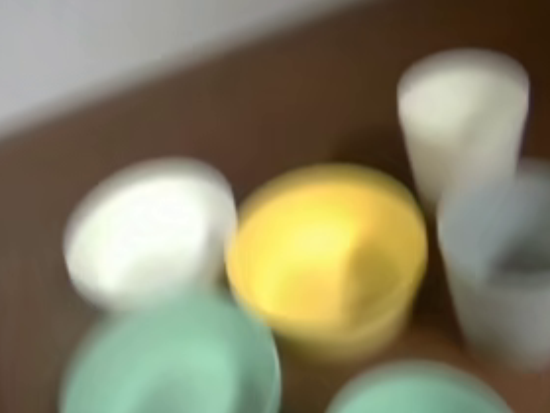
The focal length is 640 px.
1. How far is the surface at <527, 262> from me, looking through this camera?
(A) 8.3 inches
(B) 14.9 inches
(B) 14.9 inches
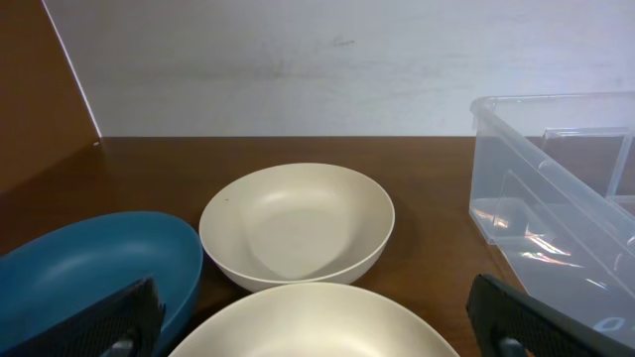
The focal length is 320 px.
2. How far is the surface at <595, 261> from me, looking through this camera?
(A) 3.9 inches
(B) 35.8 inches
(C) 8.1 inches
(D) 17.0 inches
(C) 8.1 inches
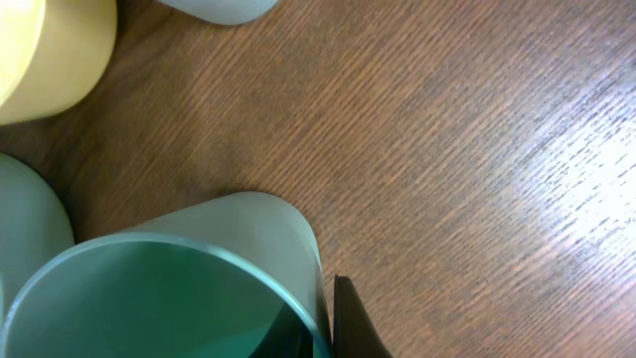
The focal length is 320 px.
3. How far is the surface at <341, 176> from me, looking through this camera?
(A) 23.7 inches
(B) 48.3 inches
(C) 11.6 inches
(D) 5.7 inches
(D) 5.7 inches
